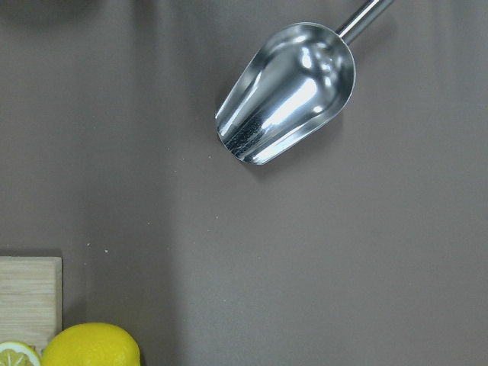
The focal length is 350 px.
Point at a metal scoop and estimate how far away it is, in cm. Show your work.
Position in the image: (295, 85)
Opposite edges: (266, 42), (346, 102)
Size in the image = √((346 − 266)² + (102 − 42)²) = 100 px
Physical size ≈ 9.6 cm
Depth = focal length × physical size / size in the image = 350 × 9.6 / 100 = 33.6 cm
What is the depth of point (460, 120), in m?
0.380
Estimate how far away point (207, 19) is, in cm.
36.8
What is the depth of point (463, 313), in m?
0.382
